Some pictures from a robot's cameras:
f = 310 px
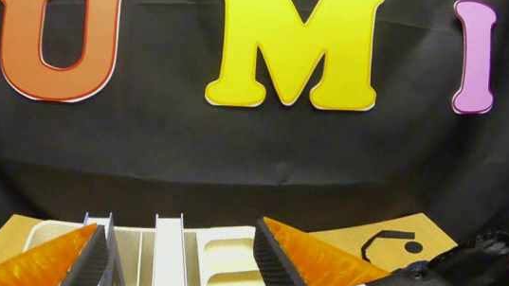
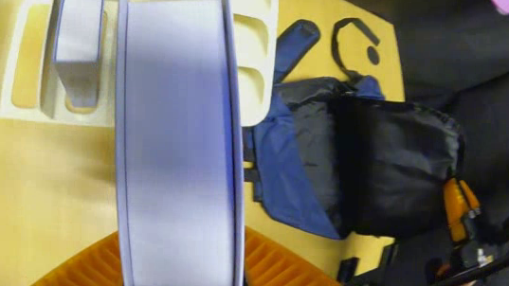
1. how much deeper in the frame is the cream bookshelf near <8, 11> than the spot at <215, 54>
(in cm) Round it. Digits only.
15
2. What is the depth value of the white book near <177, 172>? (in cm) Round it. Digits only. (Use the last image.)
9
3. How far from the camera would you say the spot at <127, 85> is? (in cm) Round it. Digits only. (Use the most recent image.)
9
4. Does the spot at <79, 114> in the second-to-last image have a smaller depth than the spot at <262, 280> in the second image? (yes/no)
no
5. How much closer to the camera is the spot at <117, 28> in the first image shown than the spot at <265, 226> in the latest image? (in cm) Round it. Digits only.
10
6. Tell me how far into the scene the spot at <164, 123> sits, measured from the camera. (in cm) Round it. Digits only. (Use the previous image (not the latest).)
52
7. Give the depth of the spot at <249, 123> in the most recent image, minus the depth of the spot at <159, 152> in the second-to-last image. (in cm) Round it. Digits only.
-18
